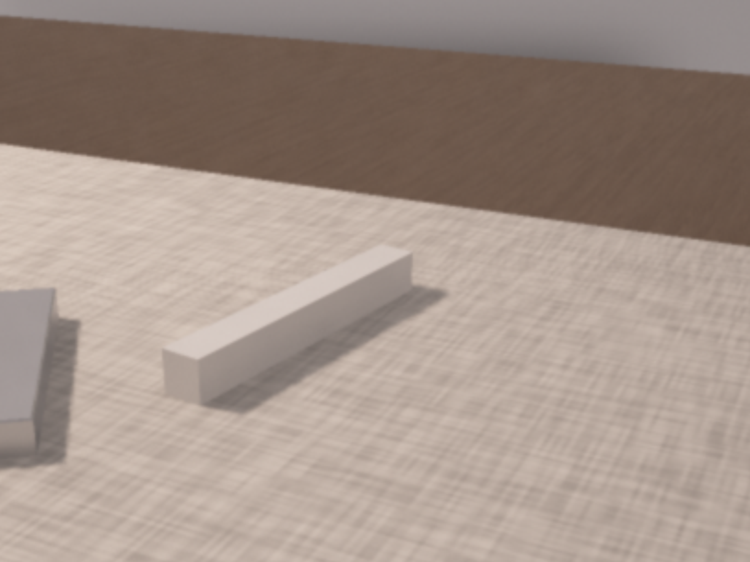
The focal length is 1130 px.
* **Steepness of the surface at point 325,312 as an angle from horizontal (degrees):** 90°
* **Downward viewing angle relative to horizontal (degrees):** 21°
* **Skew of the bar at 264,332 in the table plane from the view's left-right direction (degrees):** 56°
